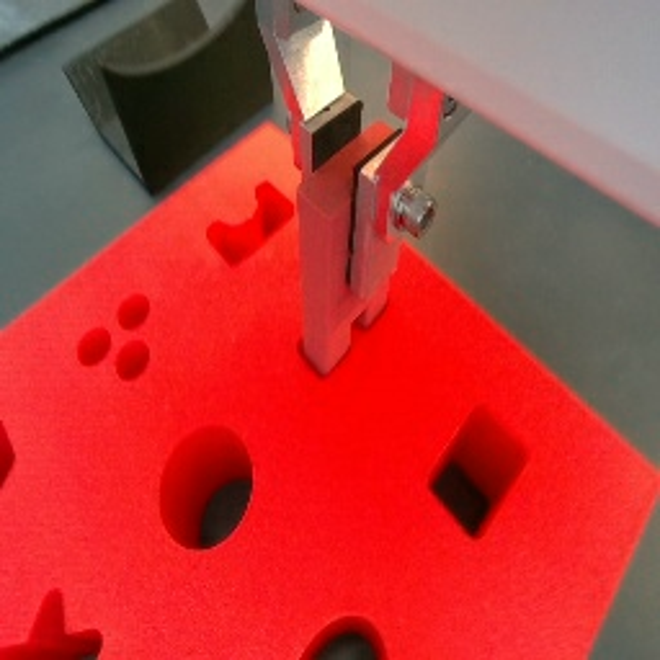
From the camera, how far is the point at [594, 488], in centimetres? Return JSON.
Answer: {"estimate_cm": 14.2}
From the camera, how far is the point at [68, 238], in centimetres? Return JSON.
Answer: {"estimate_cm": 27.7}
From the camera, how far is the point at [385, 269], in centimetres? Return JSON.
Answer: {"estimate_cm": 14.1}
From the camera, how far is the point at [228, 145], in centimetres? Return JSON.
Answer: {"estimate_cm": 31.1}
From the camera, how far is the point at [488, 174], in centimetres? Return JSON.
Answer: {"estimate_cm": 28.2}
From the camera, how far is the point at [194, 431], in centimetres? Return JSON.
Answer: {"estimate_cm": 16.0}
